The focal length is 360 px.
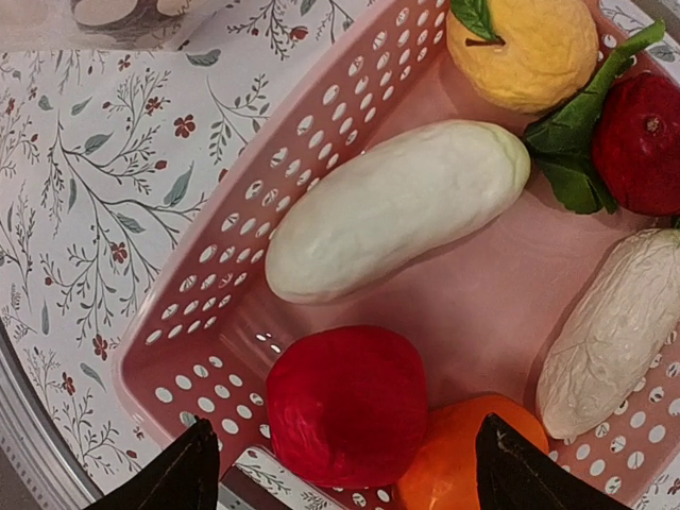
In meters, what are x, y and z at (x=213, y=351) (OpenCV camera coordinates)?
(-0.070, 0.054, 0.184)

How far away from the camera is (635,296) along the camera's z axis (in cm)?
12.5

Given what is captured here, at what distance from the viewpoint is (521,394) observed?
0.175 meters

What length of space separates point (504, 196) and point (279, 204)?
0.310 ft

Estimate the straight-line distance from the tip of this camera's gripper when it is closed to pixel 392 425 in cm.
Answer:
3.6

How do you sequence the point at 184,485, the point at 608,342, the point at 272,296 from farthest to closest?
the point at 272,296, the point at 608,342, the point at 184,485

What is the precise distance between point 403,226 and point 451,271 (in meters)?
0.061

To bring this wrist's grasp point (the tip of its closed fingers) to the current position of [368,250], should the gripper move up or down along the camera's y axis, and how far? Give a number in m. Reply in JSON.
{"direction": "up", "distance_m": 0.053}

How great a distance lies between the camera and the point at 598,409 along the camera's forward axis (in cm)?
12.6

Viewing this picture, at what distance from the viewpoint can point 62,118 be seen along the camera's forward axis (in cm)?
22.7

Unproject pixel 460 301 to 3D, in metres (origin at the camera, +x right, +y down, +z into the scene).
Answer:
(0.062, 0.025, 0.181)

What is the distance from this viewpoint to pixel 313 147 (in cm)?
14.2

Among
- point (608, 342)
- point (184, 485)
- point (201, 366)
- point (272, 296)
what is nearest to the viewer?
point (184, 485)

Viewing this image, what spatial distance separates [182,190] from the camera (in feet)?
0.680

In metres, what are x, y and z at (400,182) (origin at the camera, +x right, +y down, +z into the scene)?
(0.022, -0.027, 0.134)

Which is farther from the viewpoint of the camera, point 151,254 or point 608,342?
point 151,254

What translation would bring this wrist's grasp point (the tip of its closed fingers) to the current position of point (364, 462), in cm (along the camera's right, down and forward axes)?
(0.7, 2.6, 2.5)

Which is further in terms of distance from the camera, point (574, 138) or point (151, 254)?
point (151, 254)

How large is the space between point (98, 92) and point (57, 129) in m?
0.053

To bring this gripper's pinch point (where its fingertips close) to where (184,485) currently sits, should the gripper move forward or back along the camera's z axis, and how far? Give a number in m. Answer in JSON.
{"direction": "back", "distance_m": 0.023}

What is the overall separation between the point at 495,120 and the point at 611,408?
0.159 metres

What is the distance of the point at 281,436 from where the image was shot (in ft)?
0.419

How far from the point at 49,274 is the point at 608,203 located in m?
0.386

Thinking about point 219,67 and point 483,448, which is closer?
point 483,448

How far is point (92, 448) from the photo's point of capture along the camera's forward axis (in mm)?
223

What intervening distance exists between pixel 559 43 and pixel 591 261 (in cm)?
11.8

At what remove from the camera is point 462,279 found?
181 mm
